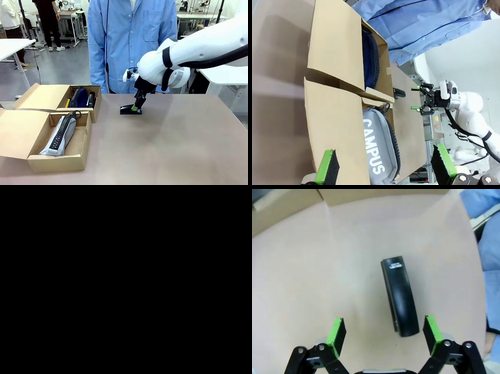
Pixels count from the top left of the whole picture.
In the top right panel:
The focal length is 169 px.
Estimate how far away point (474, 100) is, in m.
0.683
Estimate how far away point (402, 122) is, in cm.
84.8
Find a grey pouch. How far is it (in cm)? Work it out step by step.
Position in the image: (377, 145)
Endpoints: (377, 109), (387, 184)
Apparent size = sqrt((387 - 377)**2 + (184 - 109)**2) = 76 px
Real size ~ 18.6 cm
Depth = focal length * real size / apparent size = 169 * 18.6 / 76 = 41.4 cm
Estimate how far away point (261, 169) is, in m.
0.231
